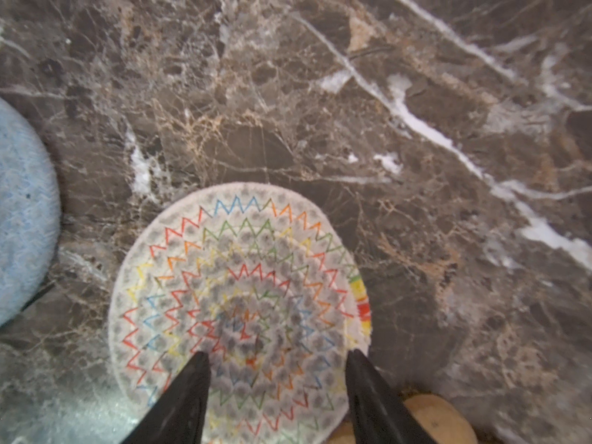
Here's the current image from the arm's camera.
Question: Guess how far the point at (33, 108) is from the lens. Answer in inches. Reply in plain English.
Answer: Relative to the camera, the point at (33, 108) sits at a depth of 3.9 in.

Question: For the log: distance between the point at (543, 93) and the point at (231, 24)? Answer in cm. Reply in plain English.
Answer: The distance of the point at (543, 93) from the point at (231, 24) is about 14.5 cm.

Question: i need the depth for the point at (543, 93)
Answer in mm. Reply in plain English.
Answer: From where the picture was taken, the point at (543, 93) is about 124 mm away.

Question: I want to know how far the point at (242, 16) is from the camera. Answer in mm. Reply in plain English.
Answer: The point at (242, 16) sits 110 mm from the camera.

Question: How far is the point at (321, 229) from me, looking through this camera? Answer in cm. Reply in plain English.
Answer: The camera sees the point at (321, 229) at a depth of 10.3 cm.

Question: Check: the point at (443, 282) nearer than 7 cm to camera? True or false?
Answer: false

